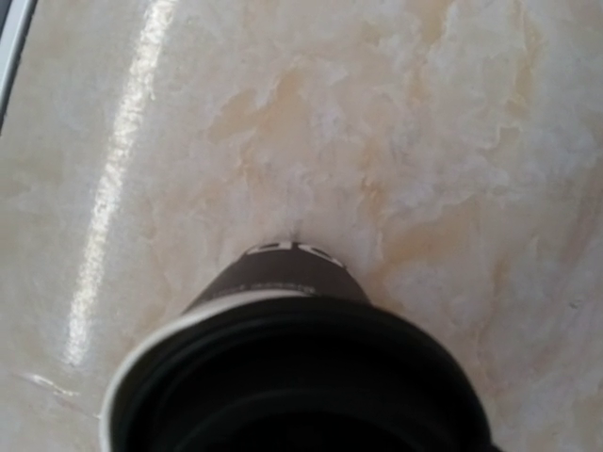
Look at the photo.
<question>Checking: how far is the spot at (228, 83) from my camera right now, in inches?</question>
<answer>8.3 in</answer>
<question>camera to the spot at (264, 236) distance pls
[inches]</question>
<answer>8.6 in</answer>
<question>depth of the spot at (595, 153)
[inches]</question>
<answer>8.6 in</answer>
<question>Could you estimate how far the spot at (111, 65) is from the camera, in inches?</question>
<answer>8.2 in</answer>
